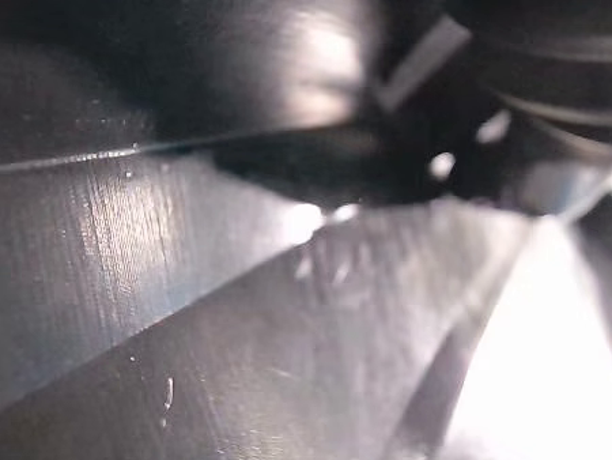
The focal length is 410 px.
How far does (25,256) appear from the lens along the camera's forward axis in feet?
0.196

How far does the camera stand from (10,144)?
5.9 centimetres

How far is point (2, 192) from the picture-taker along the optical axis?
58mm

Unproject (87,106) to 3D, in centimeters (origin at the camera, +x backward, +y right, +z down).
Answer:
(-6.5, -3.6, -2.0)

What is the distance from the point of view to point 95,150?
0.068m

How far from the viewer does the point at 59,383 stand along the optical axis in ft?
0.196

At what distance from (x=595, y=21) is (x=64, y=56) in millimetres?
75

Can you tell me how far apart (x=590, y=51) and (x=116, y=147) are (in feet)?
0.249

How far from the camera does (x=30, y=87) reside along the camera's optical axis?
5.8 cm

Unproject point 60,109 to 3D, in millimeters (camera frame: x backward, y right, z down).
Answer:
(-62, -39, -19)

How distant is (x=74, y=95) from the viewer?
63mm

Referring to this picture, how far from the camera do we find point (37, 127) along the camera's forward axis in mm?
61

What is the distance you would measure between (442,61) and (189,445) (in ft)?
0.325

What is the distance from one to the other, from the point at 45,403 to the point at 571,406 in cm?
17.4

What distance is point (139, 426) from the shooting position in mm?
64

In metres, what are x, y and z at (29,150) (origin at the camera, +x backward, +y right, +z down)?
(-0.061, -0.043, -0.012)
